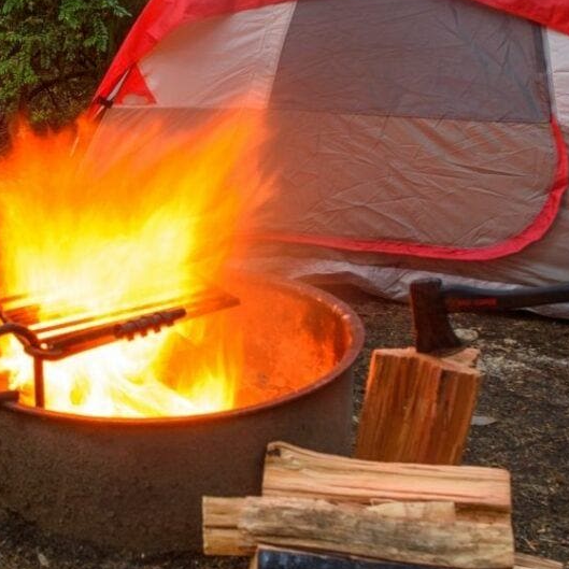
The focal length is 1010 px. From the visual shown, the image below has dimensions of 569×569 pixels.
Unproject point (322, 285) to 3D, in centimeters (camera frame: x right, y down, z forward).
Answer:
(18, 0, 485)

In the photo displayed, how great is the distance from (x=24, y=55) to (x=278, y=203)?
2.31 m

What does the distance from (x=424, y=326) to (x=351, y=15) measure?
2412 millimetres

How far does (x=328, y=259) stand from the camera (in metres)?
4.81

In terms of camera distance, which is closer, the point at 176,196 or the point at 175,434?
the point at 175,434

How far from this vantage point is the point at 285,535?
2.35 m

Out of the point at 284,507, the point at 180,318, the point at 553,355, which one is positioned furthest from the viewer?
the point at 553,355

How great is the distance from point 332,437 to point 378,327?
67.8 inches

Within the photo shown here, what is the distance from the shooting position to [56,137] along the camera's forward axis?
6576 mm

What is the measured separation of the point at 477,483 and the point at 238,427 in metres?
0.62

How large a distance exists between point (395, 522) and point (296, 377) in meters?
1.07

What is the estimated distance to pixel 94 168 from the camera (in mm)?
5093

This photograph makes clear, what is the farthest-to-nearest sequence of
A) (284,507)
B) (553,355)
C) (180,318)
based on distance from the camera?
(553,355) → (180,318) → (284,507)

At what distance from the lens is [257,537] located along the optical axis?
2.35m

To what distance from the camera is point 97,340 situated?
268 cm

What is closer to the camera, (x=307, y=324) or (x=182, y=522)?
(x=182, y=522)

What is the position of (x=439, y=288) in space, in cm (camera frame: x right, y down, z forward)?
(41, 1, 270)

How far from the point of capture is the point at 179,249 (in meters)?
3.44

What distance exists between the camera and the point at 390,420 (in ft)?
9.21

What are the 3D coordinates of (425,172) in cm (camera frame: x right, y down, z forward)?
(65, -52, 465)

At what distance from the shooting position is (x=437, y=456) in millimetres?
2809

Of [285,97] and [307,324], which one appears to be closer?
[307,324]

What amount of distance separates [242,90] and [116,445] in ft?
8.65
